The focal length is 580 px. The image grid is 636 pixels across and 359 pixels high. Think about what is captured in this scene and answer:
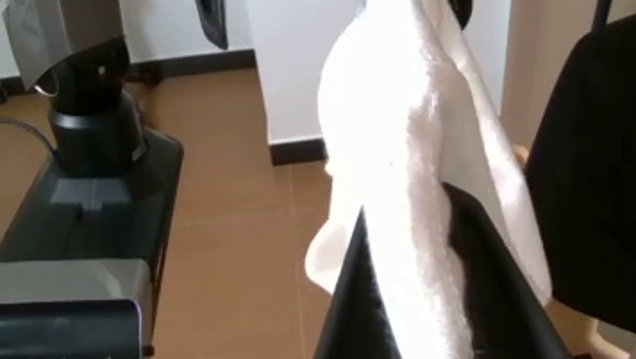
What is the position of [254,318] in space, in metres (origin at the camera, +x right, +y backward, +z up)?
(-0.160, -1.492, -0.364)

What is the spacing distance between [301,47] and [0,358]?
1484mm

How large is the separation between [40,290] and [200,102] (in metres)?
1.973

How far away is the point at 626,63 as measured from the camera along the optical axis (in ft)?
1.729

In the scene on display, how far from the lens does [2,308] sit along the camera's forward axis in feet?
1.658

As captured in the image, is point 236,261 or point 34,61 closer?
point 34,61

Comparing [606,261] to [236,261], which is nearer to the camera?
[606,261]

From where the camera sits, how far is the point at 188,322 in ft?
4.904

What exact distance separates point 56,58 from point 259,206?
1320mm

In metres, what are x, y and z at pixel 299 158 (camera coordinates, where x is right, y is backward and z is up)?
(-0.057, -2.049, 0.072)

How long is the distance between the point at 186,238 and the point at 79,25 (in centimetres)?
126.1

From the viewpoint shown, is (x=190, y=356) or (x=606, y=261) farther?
(x=190, y=356)

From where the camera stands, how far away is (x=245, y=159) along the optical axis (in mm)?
2083

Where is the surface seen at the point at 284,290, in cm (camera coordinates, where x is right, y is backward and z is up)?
(-8.4, -156.8, -30.4)

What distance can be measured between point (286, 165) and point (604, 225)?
1482 mm

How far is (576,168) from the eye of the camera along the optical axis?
617 millimetres

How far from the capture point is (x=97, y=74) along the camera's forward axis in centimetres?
58.4

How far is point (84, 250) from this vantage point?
1.840ft

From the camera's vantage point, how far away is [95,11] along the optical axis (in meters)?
0.558

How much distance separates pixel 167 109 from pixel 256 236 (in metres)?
0.887

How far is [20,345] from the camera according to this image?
0.502 m
